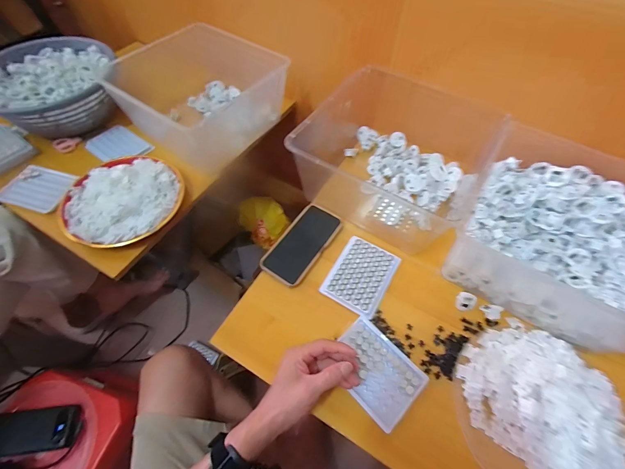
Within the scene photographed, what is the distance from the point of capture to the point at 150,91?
2.270 feet

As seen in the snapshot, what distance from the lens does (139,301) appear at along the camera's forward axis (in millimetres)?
857

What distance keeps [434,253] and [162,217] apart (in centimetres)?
48.6

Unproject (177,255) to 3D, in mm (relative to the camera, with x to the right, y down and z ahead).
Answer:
(-411, 64, 902)

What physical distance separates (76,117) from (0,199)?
0.200 metres

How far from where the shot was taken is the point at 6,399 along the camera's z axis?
519 millimetres

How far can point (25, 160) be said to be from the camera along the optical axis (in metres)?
0.576

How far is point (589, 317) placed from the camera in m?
0.420

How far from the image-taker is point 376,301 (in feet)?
1.576

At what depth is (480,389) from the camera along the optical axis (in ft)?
1.352

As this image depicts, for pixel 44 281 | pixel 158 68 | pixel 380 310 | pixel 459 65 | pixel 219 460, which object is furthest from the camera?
pixel 158 68

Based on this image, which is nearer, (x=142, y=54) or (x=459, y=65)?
(x=459, y=65)

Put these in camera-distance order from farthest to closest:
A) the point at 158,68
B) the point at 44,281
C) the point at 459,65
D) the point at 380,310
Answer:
the point at 158,68 → the point at 44,281 → the point at 459,65 → the point at 380,310

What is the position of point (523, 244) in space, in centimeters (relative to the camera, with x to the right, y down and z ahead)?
(36.6, 1.8, 51.5)

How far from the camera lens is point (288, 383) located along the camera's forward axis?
363 millimetres

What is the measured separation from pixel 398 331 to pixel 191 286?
2.305ft

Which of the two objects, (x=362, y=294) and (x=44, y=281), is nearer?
(x=362, y=294)

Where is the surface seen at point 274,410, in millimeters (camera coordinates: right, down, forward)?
(-44, 207, 349)

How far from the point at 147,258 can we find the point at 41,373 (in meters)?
0.344

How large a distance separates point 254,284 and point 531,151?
54.2 cm

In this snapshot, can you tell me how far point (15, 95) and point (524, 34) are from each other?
0.900m

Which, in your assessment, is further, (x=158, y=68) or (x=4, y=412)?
(x=158, y=68)

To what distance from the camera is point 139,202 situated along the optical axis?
51.7 centimetres
